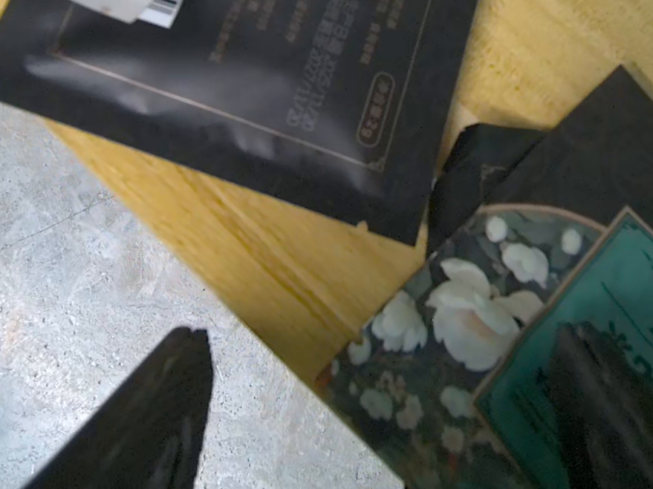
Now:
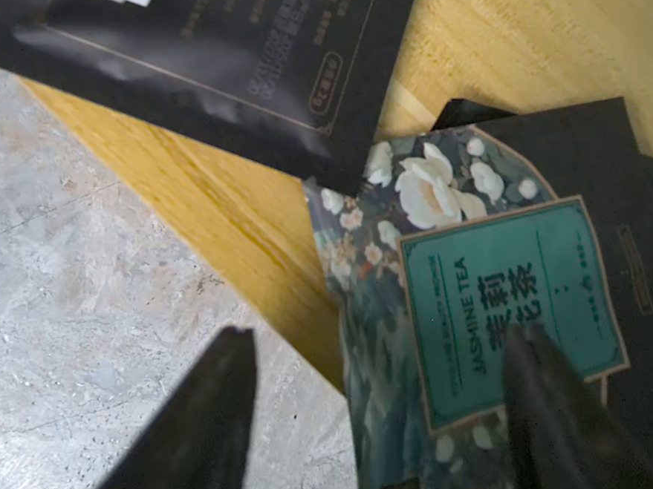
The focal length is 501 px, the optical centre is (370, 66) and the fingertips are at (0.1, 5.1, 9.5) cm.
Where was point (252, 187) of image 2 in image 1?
[287, 227]
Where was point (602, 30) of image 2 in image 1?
out of view
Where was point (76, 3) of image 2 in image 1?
[92, 27]
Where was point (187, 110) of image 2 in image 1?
[218, 147]
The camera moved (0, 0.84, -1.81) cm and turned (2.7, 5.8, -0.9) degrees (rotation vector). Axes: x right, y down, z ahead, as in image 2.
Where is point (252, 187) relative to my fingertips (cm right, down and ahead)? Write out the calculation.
Same point in image 1: (287, 227)
Lens distortion: small
Without the rotation = (287, 227) rotated by (-2.7, -5.8, 0.9) degrees = (229, 256)
Disparity in y = 256 − 187 = 69 px
Pixels from centre = 256 − 66 = 190 px
Depth = (focal length × move down − pixels from centre × move ahead) ÷ disparity = (501 × 0.84 − 190 × (-1.81)) ÷ 69 = (420.84 − (-343.9)) ÷ 69 = 764.74 ÷ 69 = 11.1 cm
Right of the camera ≈ -2.6 cm
Down from the camera ≈ 2.5 cm
Offset = (right, down, depth) − fingertips = (-2.6, 2.5, 11.1) − (0.1, 5.1, 9.5) = (-2.7, -2.6, 1.6) cm
Between the fingers? no
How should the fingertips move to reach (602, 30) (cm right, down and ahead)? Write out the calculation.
Same point in image 1: out of view, so can't triangulate
Depth ≈ 14.8 cm
Right of the camera = (x − centre x) × depth ÷ focal length = (602 − 370) × 14.8 ÷ 501 = 6.9 cm
Down from the camera = (y − centre y) × depth ÷ focal length = (30 − 66) × 14.8 ÷ 501 = -1.1 cm
Offset = (right, down, depth) − fingertips = (6.9, -1.1, 14.8) − (0.1, 5.1, 9.5) = (6.8, -6.2, 5.3) cm
Between the fingers? no
